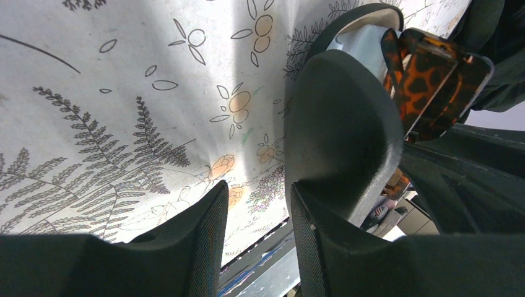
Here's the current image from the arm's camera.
Counting only the direction the gripper points, the sunglasses at (433, 80) is ahead of the jaw tips by 25mm.
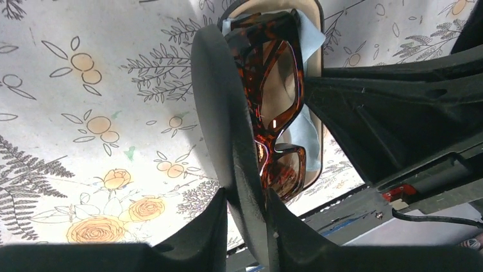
Counting only the direction the gripper points, the light-blue cloth at (308, 131) is ahead of the jaw tips by 49mm.
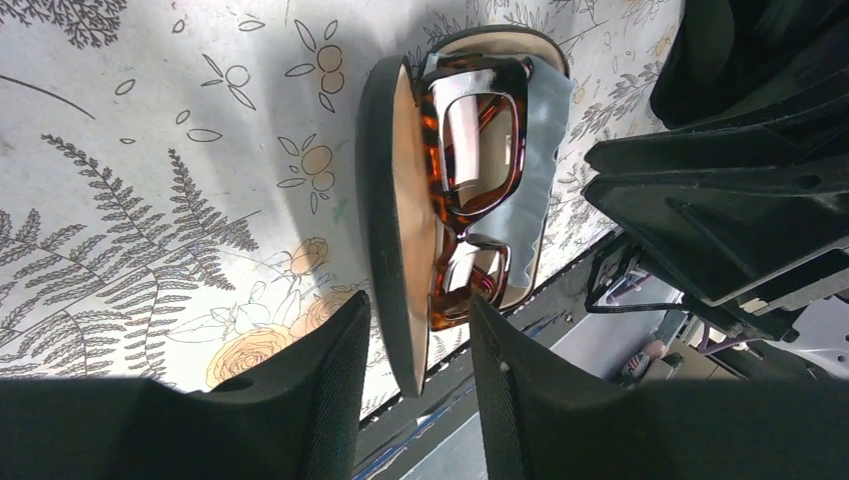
Counting only the direction the gripper points, the sunglasses at (476, 194) is ahead of the jaw tips by 49mm.
